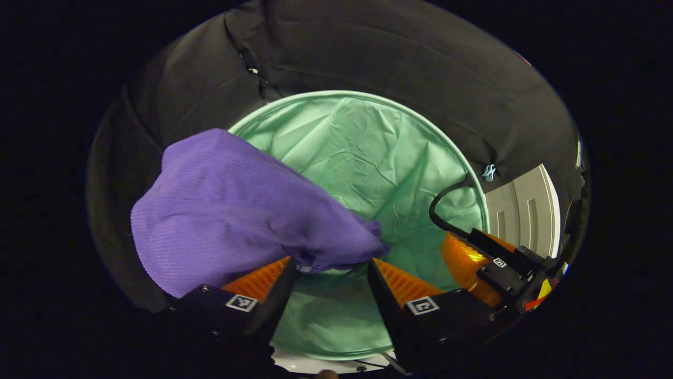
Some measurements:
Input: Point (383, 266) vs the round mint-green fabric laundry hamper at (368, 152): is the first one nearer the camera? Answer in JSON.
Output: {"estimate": true}
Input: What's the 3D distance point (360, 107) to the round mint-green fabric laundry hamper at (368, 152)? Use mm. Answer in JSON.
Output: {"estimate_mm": 126}
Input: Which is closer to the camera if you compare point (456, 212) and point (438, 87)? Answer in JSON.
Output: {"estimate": "point (456, 212)"}
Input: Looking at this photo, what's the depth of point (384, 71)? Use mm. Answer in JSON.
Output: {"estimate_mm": 559}
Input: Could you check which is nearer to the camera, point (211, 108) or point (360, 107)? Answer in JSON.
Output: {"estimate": "point (360, 107)"}
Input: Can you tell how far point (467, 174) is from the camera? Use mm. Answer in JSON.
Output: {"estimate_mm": 218}
